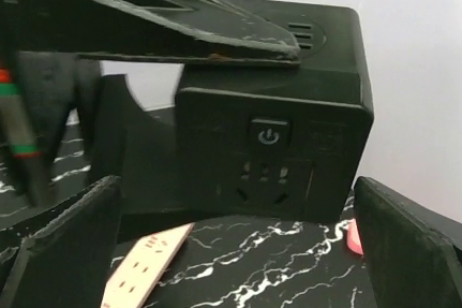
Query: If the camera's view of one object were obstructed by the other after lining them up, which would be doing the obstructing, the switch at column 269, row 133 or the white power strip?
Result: The switch
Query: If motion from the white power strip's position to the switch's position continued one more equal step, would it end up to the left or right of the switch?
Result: Right
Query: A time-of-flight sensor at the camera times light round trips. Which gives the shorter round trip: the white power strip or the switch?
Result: The switch
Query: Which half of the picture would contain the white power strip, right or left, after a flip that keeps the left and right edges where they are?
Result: Left
